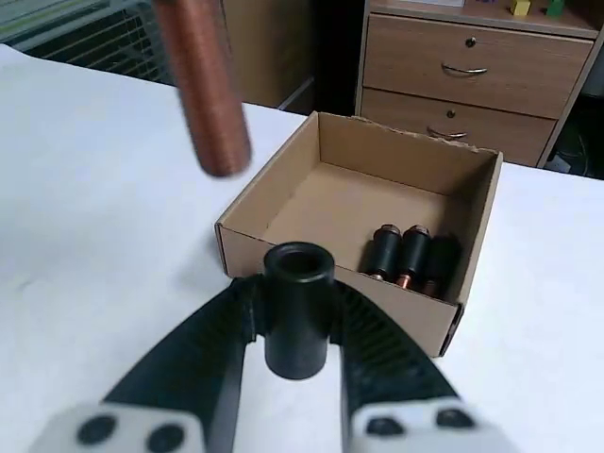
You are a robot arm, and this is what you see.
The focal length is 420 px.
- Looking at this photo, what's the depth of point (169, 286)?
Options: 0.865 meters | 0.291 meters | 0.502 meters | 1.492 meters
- 0.291 meters
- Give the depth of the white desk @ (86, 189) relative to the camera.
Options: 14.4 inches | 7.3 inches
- 14.4 inches
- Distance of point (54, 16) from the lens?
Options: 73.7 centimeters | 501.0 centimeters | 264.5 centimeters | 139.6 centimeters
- 73.7 centimeters
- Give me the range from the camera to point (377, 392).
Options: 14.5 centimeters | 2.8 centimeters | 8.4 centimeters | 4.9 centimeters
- 8.4 centimeters
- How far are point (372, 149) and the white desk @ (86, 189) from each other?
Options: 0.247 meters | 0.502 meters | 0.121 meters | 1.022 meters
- 0.247 meters
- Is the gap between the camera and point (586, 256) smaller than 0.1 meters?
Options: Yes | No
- No
